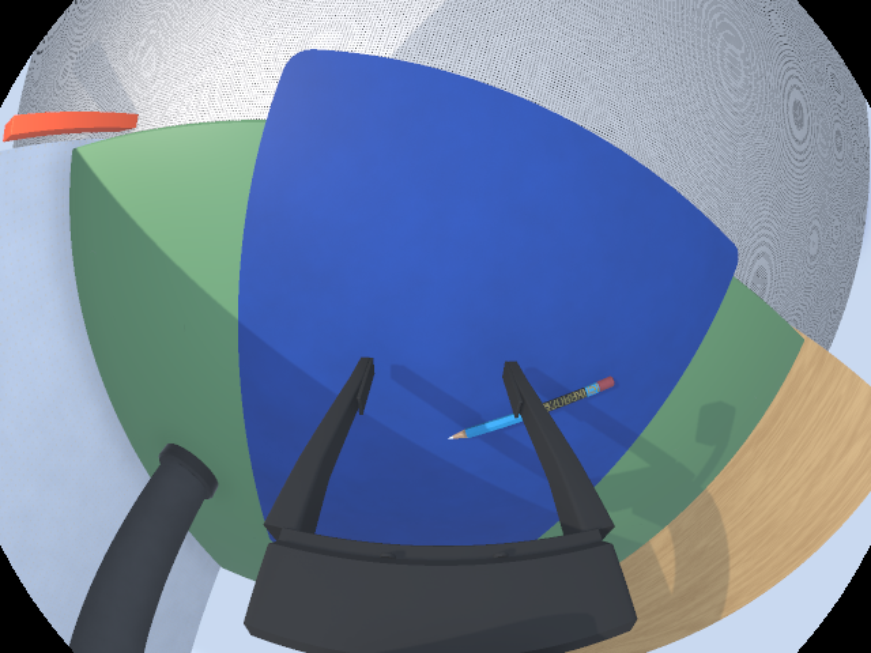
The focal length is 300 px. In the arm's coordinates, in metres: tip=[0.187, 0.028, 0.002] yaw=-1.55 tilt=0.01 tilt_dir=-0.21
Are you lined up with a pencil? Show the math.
Pencil: at (549, 404)
Spot straight below the gripper: (438, 357)
Error right in the picture ≈ 0.083 m
Error up in the picture ≈ -0.037 m
Picture right, in the arm's axes = (cos(yaw), sin(yaw)) = (cos(-1.55), sin(-1.55)) = (0.021, -1.000)
Picture up, in the arm's axes = (-sin(yaw), cos(yaw)) = (1.000, 0.021)
Move = error right × picture right + error up × picture up = 0.083 × (0.021, -1.000) + (-0.037) × (1.000, 0.021) = (-0.035, -0.084) m
New position = tip + move = (0.187, 0.028) + (-0.035, -0.084) = (0.152, -0.056) m
Length of the move = √((-0.035)² + (-0.084)²) = 0.091 m
Lined up (within 0.02 m)? 0.091 ≥ 0.02, so no
